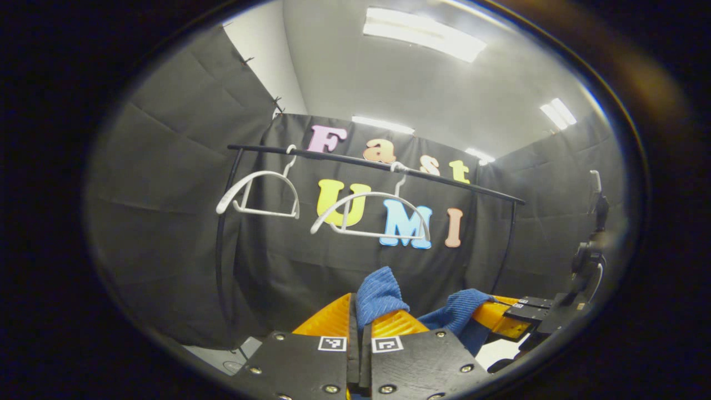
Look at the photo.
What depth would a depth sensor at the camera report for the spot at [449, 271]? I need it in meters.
0.89

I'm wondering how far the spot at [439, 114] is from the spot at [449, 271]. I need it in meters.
2.41

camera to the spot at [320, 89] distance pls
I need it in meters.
2.28

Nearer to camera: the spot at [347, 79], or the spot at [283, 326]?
spot at [283, 326]

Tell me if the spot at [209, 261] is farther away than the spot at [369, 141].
No.

